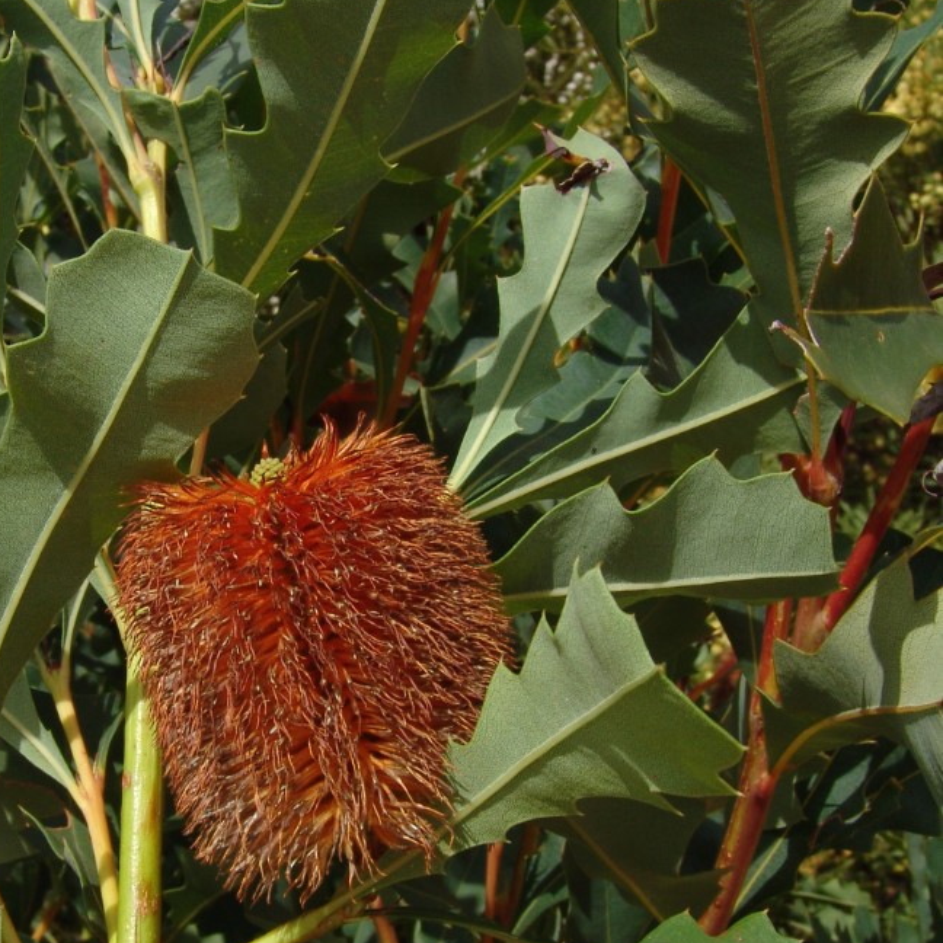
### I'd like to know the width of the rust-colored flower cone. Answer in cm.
8.1 centimeters

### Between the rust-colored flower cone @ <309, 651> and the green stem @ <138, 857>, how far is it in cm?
6.7 centimeters

